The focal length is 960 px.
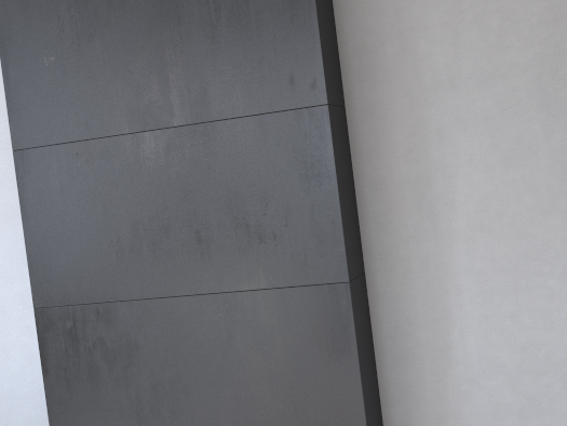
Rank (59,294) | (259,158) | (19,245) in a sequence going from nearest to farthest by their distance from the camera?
(259,158) → (59,294) → (19,245)

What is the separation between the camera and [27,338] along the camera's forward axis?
4.77m

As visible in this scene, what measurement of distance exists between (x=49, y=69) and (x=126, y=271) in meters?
0.98

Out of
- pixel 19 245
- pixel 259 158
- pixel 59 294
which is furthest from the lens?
pixel 19 245

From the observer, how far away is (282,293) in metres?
4.04

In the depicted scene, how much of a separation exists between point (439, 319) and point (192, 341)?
3.53 feet

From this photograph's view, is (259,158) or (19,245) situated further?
(19,245)

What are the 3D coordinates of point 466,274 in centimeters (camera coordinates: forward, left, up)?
(414, -78, -26)

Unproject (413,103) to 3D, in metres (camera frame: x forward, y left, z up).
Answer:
(4.15, -0.56, 0.47)

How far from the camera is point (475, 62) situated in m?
4.06

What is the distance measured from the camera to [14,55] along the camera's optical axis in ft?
14.2

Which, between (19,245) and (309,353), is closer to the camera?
(309,353)

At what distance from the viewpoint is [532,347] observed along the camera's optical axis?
408 cm

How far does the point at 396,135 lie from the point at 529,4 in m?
0.76

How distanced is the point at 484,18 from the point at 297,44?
2.61ft

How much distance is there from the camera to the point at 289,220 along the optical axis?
4.01 meters

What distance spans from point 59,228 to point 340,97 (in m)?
1.39

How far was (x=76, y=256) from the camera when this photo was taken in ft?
14.1

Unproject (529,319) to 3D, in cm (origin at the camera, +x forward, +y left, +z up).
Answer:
(408, -103, -45)

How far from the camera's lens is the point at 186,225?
4.14 metres

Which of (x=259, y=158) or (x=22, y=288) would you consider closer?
(x=259, y=158)

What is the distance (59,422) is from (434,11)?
8.17ft

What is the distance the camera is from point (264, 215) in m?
4.04
